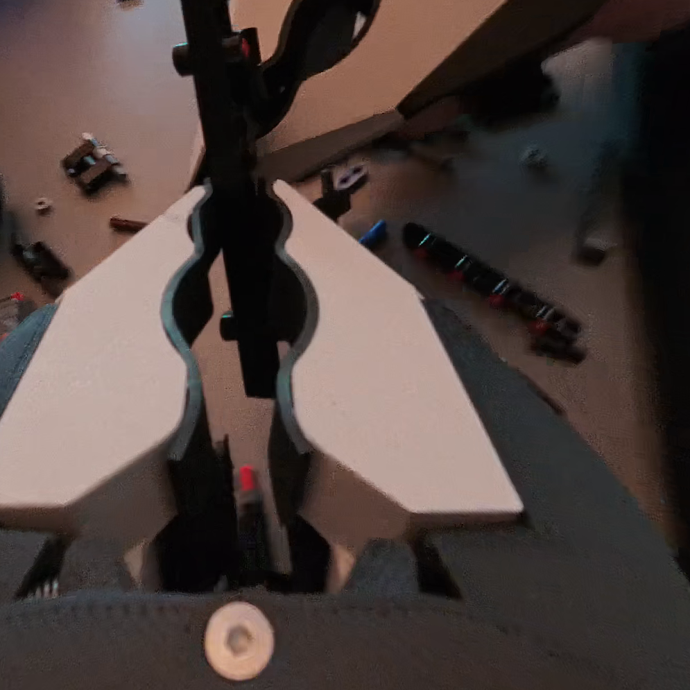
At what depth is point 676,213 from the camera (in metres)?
0.207

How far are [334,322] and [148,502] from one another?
3.9cm

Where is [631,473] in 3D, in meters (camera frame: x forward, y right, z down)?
(0.199, 0.084, 0.036)

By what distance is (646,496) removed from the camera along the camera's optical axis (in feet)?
0.645

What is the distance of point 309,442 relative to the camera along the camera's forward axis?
0.074m

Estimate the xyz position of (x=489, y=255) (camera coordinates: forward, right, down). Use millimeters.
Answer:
(226, 53, -37)

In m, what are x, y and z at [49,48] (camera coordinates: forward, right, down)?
(0.296, -0.183, -0.184)

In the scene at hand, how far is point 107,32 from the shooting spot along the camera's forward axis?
0.295m

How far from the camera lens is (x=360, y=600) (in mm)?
58

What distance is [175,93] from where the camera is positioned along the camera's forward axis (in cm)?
27.2

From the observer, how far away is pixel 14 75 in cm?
29.1

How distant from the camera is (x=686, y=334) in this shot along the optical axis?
195 mm

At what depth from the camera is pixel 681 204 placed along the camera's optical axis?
0.207 meters
